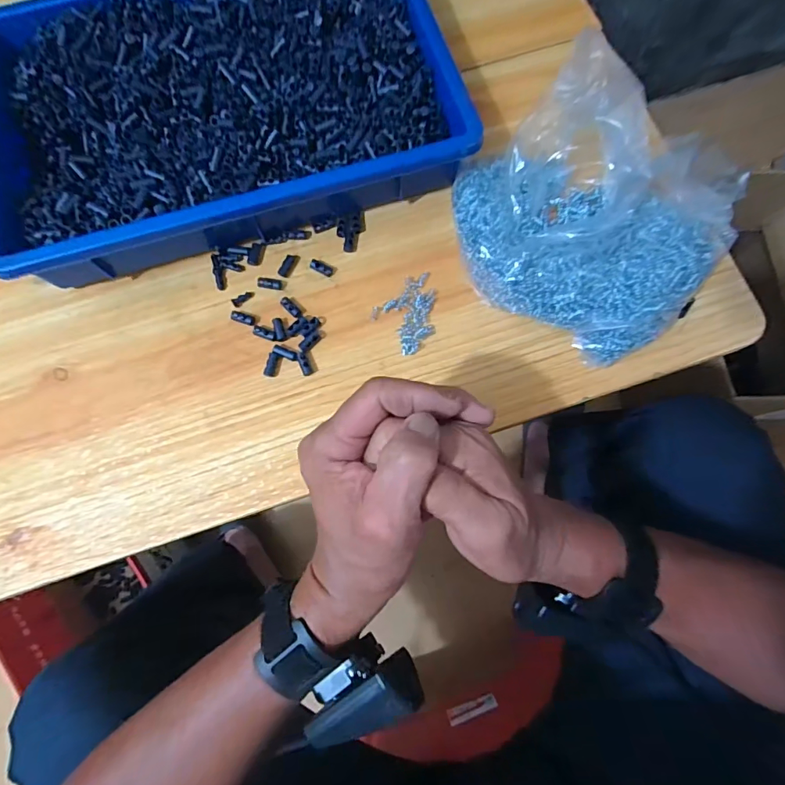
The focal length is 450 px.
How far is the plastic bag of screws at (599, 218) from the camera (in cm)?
33.9
